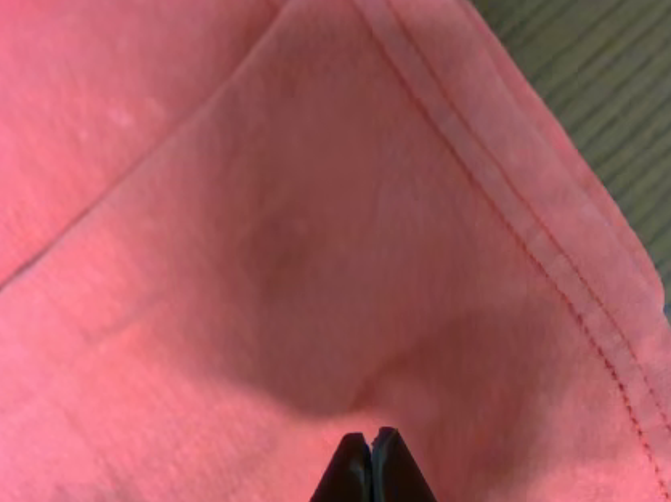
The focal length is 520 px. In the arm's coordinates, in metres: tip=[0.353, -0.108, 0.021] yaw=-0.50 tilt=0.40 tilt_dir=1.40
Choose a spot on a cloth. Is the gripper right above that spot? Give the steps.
Cloth: pixel (246, 234)
Spot straight below the gripper: (386, 417)
Error right in the image ≈ -0.036 m
Error up in the image ≈ 0.044 m
Image right, in the arm's axes = (cos(yaw), sin(yaw)) = (cos(-0.50), sin(-0.50)) = (0.878, -0.479)
Image up, in the arm's axes = (-sin(yaw), cos(yaw)) = (0.479, 0.878)
Move = error right * image right + error up * image up = -0.036 * (0.878, -0.479) + 0.044 * (0.479, 0.878) = (-0.011, 0.056) m
Target = tip + move = (0.353, -0.108) + (-0.011, 0.056) = (0.342, -0.052) m
Distance to move = sqrt((-0.011)^2 + 0.056^2) = 0.057 m
Lined up (within 0.02 m)? 0.057 >= 0.02, so no
